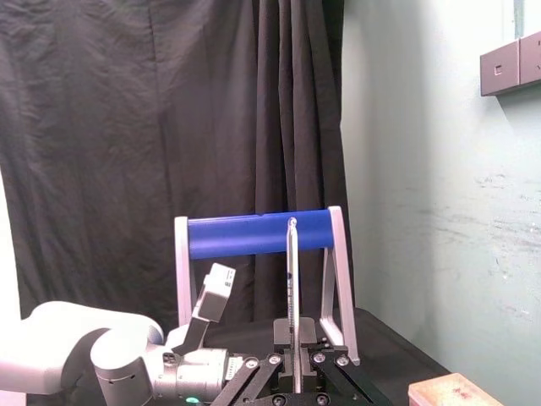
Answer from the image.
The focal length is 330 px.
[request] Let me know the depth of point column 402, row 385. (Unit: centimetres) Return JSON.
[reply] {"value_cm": 52.9}
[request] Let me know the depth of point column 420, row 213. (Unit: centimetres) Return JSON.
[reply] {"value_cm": 99.7}
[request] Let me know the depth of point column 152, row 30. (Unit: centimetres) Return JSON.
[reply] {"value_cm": 120.7}
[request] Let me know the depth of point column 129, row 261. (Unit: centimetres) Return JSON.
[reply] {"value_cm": 128.5}
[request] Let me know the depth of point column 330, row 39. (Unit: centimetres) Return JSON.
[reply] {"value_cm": 106.2}
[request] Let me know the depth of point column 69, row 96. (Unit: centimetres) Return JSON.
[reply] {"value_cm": 125.5}
